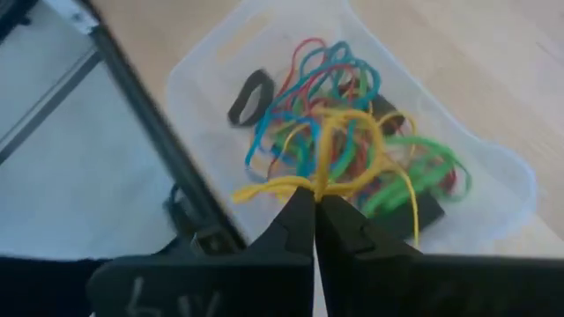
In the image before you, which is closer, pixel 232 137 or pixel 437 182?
pixel 437 182

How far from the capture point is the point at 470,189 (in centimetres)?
21.0

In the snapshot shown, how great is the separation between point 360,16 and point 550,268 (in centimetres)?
25.9

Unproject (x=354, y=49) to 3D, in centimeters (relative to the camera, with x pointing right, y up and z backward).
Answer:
(6.4, 9.4, -24.9)

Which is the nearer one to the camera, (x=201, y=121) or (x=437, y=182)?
(x=437, y=182)

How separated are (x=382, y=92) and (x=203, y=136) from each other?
17.1 cm

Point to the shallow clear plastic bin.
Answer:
(493, 176)

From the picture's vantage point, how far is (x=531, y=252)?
19.5 centimetres

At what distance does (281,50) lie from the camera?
0.886 feet

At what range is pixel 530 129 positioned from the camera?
20.4cm

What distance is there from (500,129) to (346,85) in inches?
4.62

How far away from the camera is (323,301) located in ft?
0.760

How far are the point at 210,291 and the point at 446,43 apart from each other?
262 mm

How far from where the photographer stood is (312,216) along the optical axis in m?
0.083

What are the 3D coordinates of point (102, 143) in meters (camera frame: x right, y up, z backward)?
(-0.204, 0.017, -0.323)

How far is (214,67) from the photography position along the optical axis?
0.950ft

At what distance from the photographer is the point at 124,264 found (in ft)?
0.114
